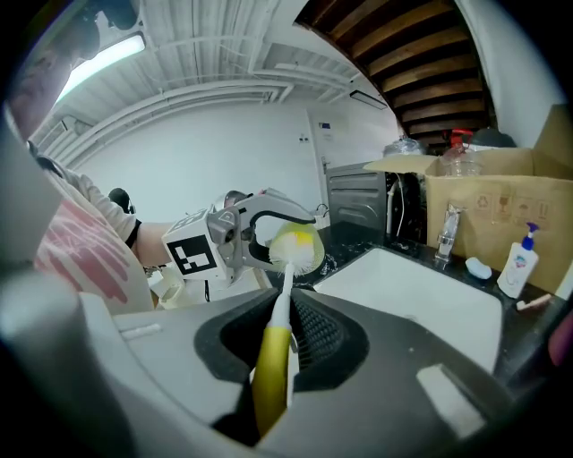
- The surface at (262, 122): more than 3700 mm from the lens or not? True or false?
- false
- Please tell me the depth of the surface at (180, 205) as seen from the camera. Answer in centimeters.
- around 173.0 cm
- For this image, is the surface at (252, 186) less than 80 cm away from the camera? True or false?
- false
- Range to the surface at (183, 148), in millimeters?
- around 1577 mm
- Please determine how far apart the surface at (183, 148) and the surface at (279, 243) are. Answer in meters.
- around 2.351 m
